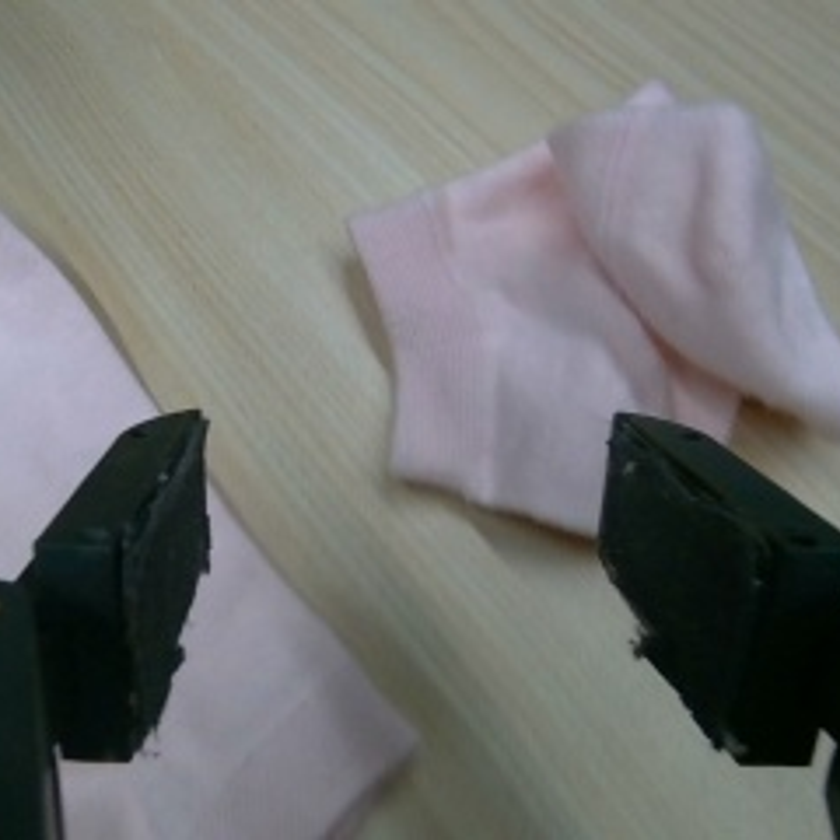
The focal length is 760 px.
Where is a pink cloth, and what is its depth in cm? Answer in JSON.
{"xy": [593, 288], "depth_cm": 15.4}
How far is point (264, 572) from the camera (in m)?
0.15
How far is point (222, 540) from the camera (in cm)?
15.1
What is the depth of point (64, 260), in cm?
17.7
